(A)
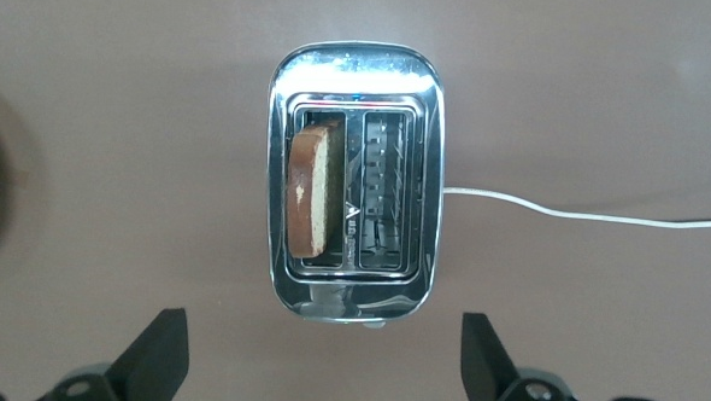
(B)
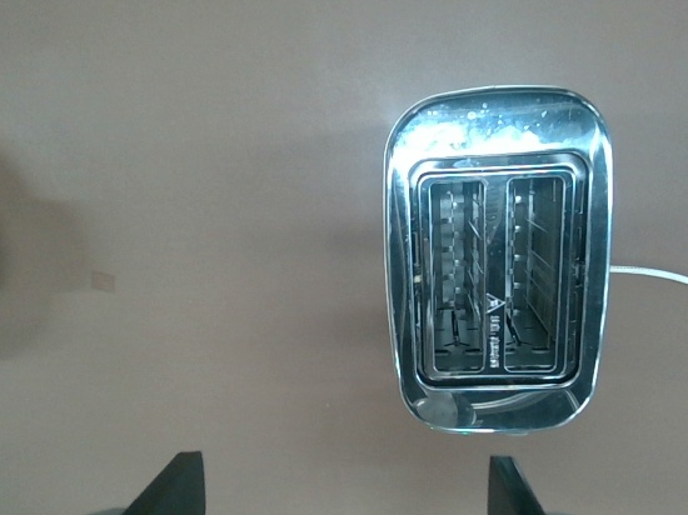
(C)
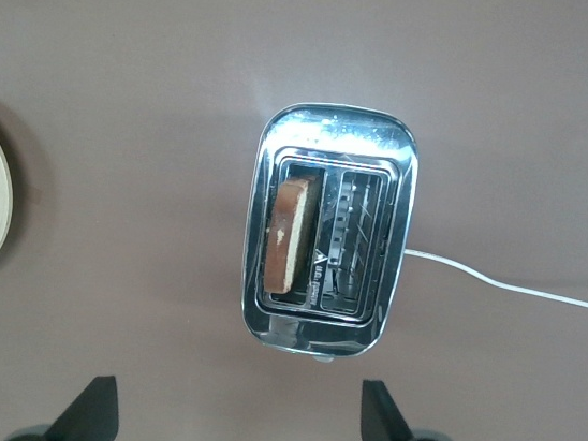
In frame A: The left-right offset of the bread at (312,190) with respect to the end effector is 0.9 inches to the left.
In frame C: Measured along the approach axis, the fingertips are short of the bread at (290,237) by 7.7 inches.
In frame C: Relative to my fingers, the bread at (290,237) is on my right.
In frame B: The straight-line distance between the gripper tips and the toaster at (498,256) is 8.4 inches.
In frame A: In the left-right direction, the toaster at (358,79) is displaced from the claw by 0.5 inches to the right.
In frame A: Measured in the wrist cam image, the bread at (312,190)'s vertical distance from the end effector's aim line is 0.4 inches up.
